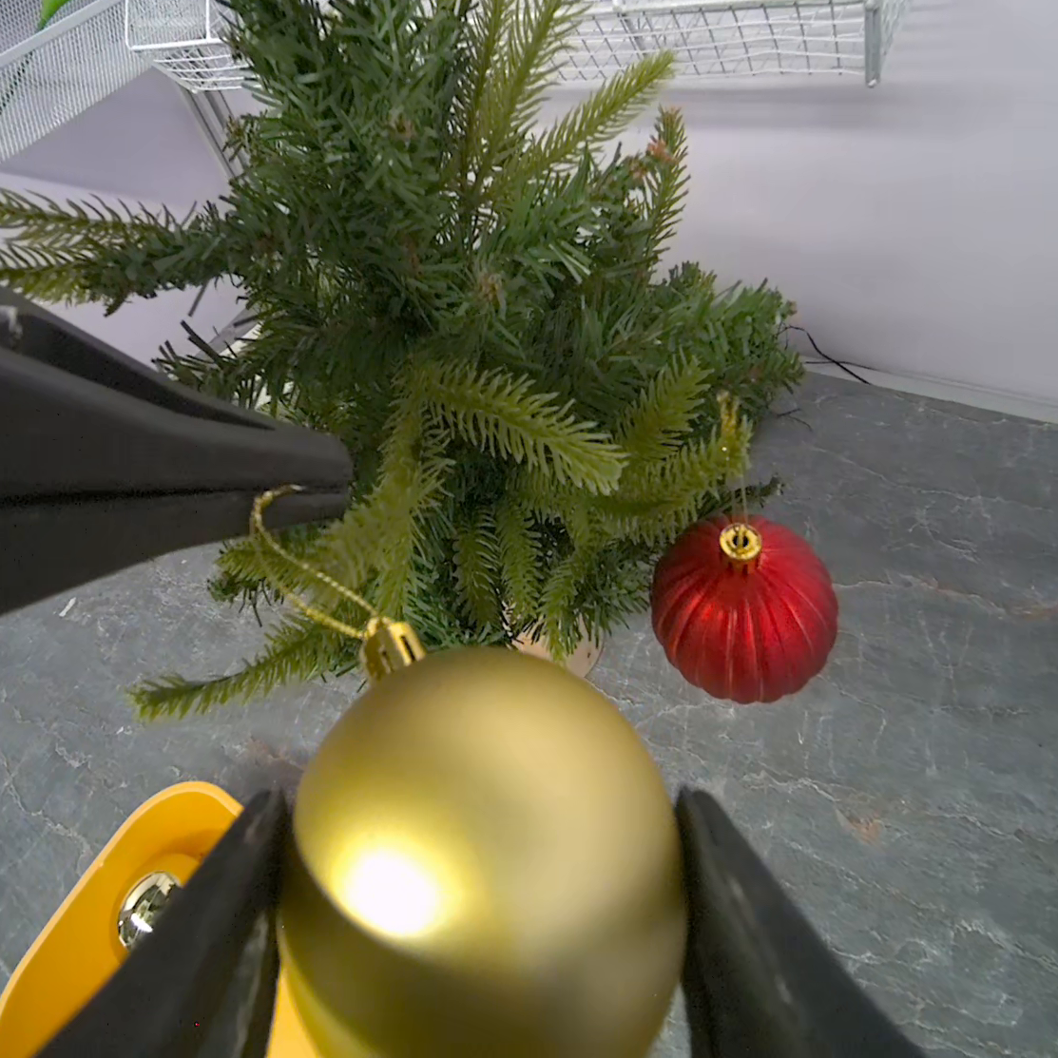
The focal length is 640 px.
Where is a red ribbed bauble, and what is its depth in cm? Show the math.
Position in the image: (742, 609)
Opposite edges: (677, 669), (812, 549)
Apparent span = √((812 - 677)² + (669 - 549)²) = 181 px
Real span ≈ 5.3 cm
Depth = focal length × real span / apparent span = 640 × 5.3 / 181 = 18.7 cm
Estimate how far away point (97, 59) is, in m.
0.575
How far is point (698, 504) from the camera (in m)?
0.184
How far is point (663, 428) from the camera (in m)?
0.223
